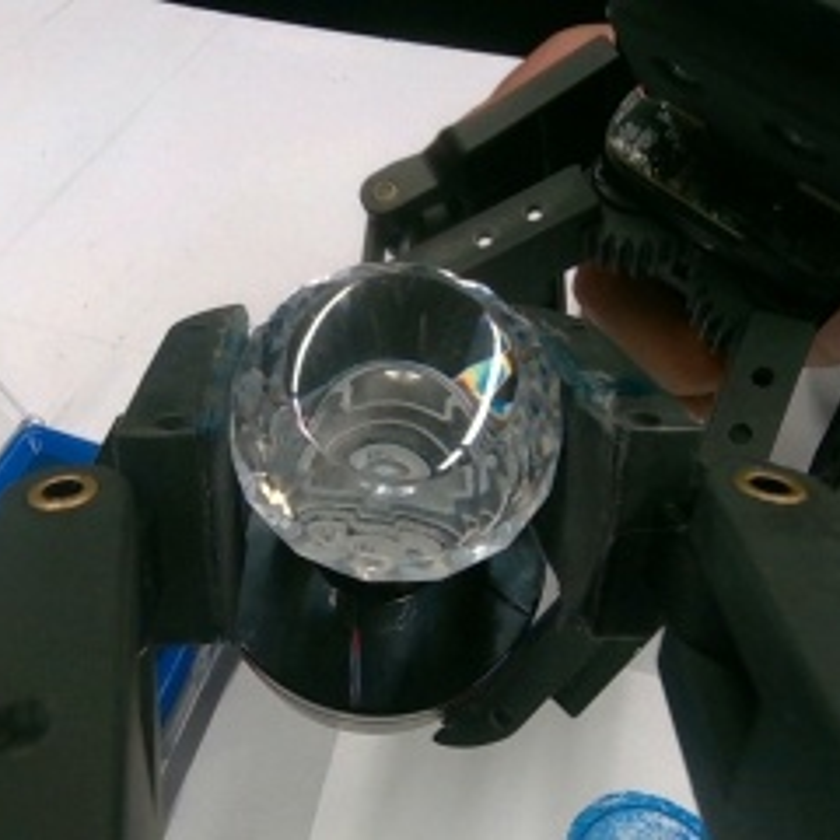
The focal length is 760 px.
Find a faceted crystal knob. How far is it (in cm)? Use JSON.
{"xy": [393, 390], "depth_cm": 8.6}
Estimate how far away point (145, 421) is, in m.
0.079
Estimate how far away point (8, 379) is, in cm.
27.4
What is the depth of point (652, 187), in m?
0.133
